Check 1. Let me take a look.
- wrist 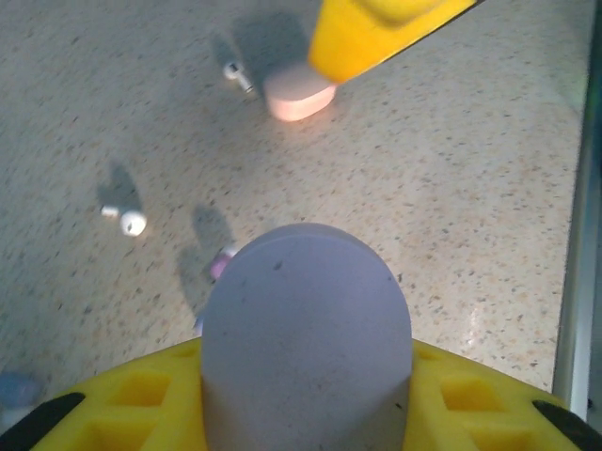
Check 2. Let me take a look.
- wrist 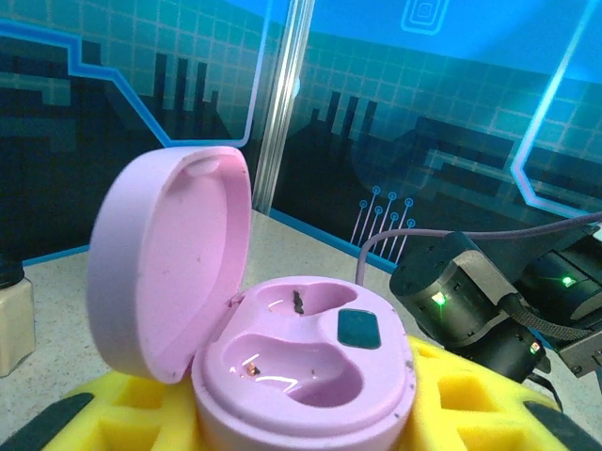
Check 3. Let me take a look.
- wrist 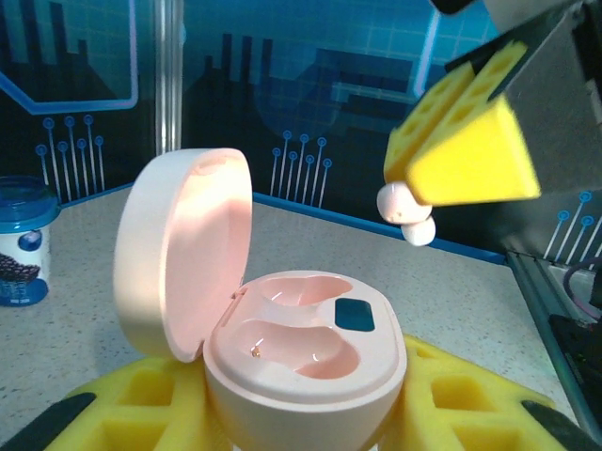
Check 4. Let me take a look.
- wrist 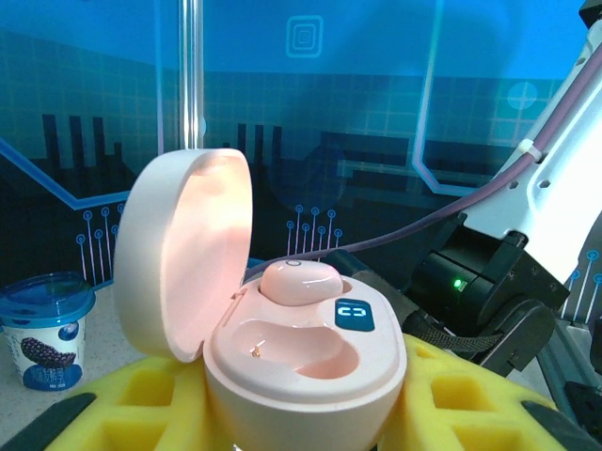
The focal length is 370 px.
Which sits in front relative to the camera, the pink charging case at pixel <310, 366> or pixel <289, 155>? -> The pink charging case at pixel <310, 366>.
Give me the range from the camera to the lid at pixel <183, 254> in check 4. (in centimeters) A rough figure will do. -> 7 cm.
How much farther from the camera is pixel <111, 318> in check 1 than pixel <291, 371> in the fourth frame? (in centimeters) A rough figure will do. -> 15 cm.
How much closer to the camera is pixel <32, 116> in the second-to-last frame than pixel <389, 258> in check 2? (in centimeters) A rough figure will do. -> 25 cm.
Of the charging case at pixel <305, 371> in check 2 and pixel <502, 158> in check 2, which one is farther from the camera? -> Pixel <502, 158> in check 2.
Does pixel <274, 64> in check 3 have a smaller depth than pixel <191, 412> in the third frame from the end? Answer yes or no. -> No.
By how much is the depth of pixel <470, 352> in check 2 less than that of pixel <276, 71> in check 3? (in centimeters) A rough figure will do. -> 44 cm.
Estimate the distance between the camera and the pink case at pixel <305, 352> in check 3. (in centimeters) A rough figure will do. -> 7 cm.
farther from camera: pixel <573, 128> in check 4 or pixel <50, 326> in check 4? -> Pixel <50, 326> in check 4.
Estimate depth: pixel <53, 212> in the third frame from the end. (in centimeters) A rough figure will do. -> 53 cm.
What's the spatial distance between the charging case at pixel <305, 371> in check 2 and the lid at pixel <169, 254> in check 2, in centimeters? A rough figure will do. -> 3 cm.
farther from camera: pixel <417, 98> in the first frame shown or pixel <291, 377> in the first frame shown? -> Pixel <417, 98> in the first frame shown.
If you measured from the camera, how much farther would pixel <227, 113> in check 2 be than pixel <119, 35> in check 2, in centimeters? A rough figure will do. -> 23 cm.
